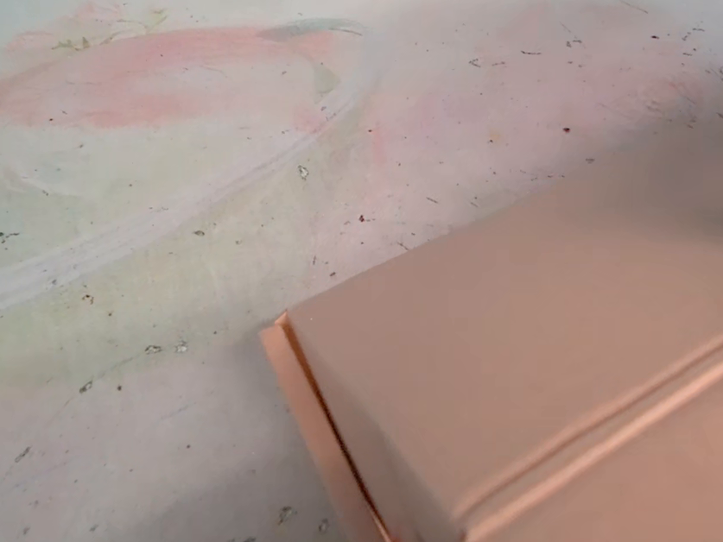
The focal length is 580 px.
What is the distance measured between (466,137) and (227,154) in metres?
0.106

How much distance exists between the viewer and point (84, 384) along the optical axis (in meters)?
0.198

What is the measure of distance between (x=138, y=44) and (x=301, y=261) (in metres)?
0.176

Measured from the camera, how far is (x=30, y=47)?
0.327 m

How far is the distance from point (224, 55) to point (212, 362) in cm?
17.5

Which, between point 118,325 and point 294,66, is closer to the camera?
point 118,325

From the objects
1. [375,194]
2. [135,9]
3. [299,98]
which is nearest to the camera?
[375,194]

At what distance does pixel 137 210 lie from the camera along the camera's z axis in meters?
0.245

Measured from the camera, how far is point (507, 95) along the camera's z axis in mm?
273

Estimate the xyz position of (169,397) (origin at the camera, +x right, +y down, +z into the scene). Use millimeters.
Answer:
(-58, 36, 192)

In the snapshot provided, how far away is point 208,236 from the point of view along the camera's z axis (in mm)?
233

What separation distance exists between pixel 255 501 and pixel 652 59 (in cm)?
26.6

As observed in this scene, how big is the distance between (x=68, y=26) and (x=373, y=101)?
0.598 ft

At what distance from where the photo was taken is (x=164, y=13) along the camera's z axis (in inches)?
13.38

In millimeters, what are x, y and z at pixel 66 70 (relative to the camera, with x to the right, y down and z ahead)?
(-147, -96, 311)

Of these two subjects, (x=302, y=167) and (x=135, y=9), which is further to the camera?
(x=135, y=9)

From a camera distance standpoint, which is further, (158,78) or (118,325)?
(158,78)

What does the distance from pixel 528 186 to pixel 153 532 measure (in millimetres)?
171

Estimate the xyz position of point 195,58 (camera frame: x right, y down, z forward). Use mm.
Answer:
(-84, -103, 310)

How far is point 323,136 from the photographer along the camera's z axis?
26.4cm

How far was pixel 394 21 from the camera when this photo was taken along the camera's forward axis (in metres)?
0.320

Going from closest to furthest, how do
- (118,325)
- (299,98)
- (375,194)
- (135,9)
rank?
(118,325) < (375,194) < (299,98) < (135,9)

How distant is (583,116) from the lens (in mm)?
259
